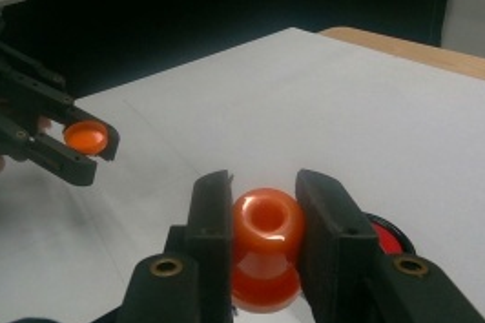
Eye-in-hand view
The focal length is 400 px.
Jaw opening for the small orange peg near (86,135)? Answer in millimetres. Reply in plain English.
That'd be about 26 millimetres.
